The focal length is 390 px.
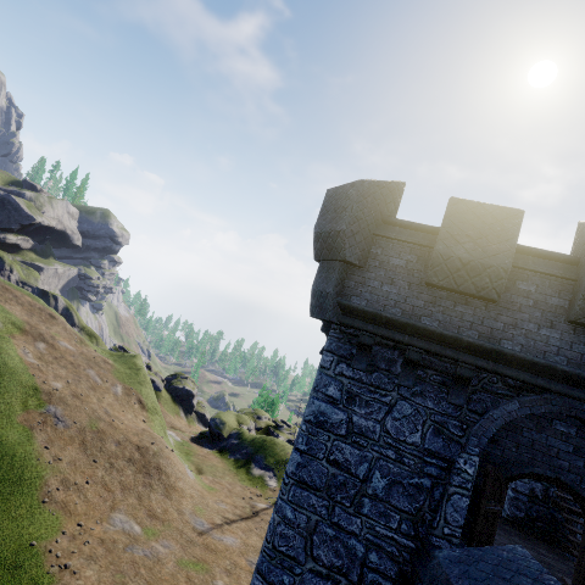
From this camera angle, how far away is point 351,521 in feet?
27.4

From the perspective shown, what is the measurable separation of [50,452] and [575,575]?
26.5m

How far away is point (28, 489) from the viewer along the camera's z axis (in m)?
21.4

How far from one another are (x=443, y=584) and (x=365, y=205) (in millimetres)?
6581

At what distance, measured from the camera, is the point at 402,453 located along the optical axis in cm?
830

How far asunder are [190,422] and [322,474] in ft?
194

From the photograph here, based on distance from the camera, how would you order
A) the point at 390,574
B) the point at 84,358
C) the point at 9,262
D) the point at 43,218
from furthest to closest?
the point at 43,218 > the point at 9,262 > the point at 84,358 > the point at 390,574

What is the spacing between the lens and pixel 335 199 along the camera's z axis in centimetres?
906

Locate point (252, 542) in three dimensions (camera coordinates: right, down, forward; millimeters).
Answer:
(-2560, 15781, 25533)

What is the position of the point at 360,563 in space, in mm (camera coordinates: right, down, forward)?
(1333, 5389, 8168)

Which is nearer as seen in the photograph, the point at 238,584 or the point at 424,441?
the point at 424,441

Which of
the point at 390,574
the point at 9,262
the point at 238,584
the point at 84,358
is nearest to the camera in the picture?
the point at 390,574

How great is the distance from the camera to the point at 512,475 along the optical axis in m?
8.68

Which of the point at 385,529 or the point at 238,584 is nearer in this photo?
the point at 385,529

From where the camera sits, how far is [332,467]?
338 inches

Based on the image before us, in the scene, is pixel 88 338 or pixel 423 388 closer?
pixel 423 388

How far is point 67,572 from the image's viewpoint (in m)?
17.9

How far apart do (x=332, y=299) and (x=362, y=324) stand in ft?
2.78

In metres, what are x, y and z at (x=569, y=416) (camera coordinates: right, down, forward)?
(5.70, 2.52, 8.45)

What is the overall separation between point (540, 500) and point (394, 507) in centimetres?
941

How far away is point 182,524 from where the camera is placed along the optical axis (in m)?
24.8

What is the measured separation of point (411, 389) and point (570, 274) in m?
3.70

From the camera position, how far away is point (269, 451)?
136 feet
